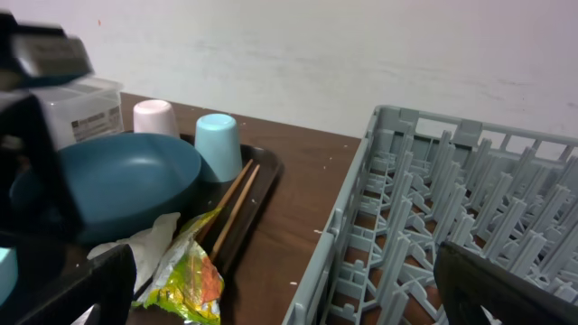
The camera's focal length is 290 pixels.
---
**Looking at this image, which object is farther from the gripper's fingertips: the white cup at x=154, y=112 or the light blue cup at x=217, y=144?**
white cup

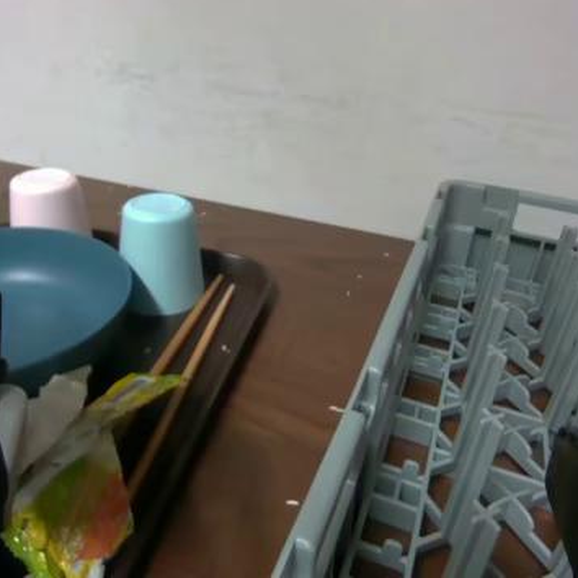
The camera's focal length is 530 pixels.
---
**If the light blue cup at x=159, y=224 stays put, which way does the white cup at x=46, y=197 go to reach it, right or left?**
right

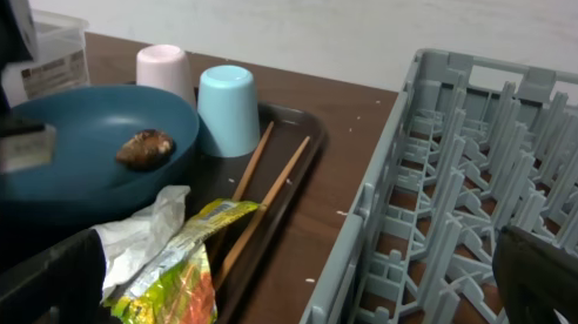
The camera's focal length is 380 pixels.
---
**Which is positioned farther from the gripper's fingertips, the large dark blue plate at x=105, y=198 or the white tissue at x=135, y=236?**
large dark blue plate

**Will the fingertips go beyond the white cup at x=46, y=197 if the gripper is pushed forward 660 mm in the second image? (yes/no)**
yes

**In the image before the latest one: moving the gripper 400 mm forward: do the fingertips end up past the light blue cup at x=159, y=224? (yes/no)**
yes

